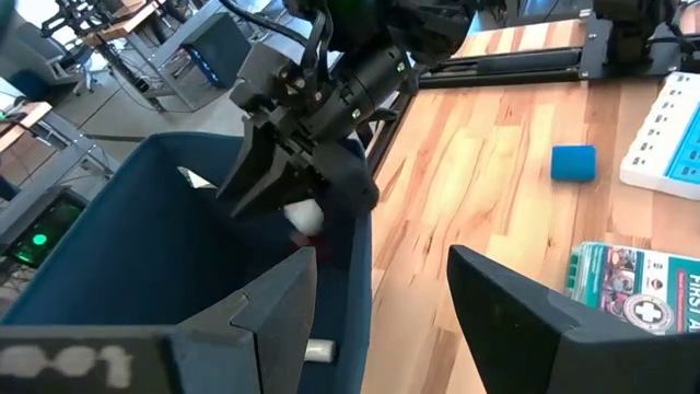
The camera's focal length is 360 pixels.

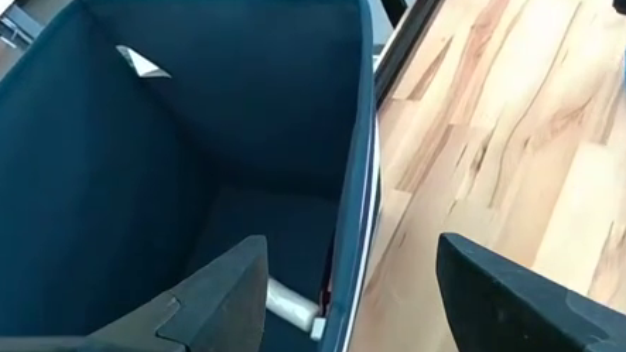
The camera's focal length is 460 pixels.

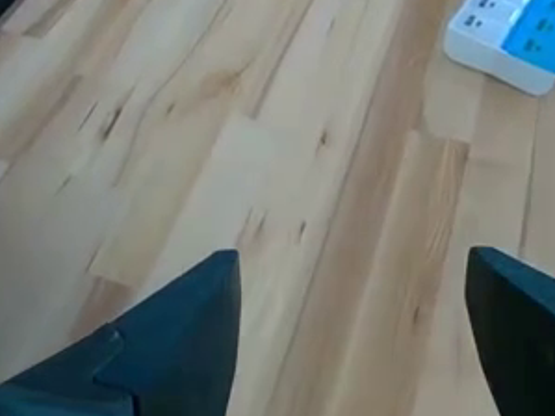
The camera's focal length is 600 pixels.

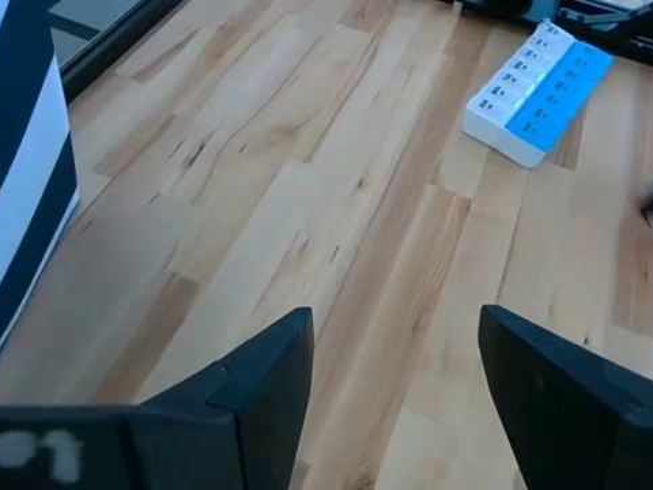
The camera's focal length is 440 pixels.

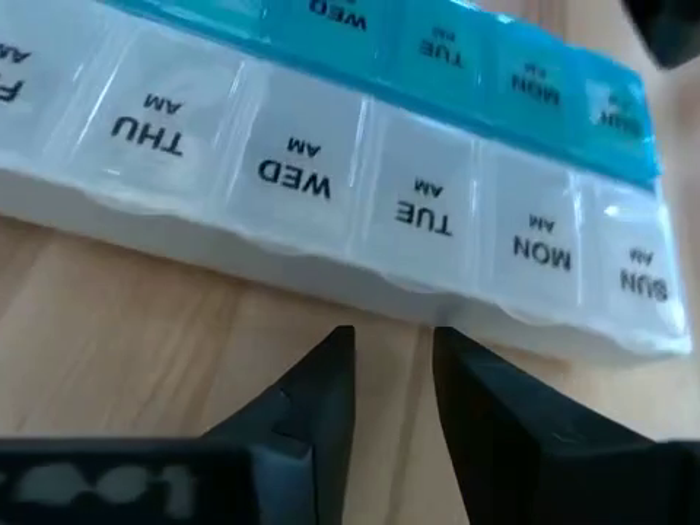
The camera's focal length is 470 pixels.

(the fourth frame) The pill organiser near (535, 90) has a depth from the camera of 442 mm.
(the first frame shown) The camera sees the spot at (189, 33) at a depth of 3290 mm.
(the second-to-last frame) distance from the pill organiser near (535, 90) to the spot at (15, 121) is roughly 440 mm
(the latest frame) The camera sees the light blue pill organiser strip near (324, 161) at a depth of 92 mm.
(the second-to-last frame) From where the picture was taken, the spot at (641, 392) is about 59 mm away.
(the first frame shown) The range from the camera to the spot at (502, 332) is 75 mm.
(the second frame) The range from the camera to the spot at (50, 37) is 355 mm.
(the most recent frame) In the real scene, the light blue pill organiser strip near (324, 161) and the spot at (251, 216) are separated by 19 mm, point to point.
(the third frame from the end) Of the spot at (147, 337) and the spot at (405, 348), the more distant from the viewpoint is the spot at (405, 348).
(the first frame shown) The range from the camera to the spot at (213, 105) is 3353 mm.
